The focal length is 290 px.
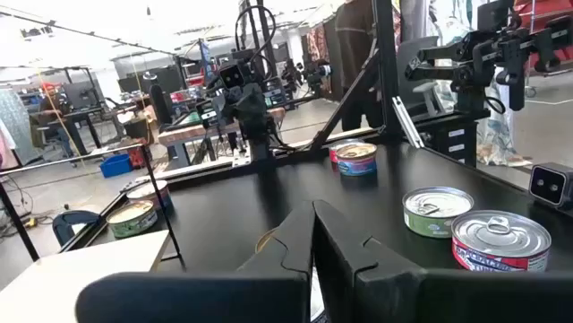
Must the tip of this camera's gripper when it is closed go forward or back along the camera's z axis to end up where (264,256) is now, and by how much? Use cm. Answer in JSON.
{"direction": "back", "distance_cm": 4.5}

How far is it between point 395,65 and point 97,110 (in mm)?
4222

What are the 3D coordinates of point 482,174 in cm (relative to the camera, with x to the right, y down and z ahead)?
(35.8, 1.8, 53.1)

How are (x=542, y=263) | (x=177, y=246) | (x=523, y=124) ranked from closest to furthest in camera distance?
(x=542, y=263) → (x=177, y=246) → (x=523, y=124)

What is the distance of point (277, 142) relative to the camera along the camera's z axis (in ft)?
2.752

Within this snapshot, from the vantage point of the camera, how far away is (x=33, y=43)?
341.9 centimetres

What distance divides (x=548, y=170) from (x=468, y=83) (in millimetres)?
486

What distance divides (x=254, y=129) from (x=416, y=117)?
508mm

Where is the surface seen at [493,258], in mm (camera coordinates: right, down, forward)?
(214, 98, 299)

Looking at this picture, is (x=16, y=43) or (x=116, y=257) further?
(x=16, y=43)

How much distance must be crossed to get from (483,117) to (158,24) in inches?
135.40

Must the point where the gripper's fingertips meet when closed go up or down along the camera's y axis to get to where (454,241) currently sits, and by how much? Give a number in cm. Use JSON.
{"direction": "down", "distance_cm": 7.3}

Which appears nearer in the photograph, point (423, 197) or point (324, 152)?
point (423, 197)

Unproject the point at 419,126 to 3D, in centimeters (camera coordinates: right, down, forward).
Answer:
(37.9, -10.9, 83.7)

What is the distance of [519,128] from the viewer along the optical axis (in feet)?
10.649

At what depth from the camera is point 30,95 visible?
376.7 cm

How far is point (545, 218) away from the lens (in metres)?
0.388

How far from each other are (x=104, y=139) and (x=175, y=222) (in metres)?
4.297

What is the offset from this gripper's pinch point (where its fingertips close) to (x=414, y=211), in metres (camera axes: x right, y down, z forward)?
(0.169, 0.046, 0.299)

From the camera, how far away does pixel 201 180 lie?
78.6cm

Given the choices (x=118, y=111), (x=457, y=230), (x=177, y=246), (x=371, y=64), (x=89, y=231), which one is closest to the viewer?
(x=457, y=230)

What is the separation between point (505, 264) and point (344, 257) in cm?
31.8

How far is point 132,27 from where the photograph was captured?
10.496ft

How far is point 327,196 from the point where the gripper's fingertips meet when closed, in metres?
0.466

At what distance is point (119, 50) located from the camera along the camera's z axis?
3.617 metres

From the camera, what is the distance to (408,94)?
266.6cm

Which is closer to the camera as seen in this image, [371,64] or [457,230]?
[457,230]
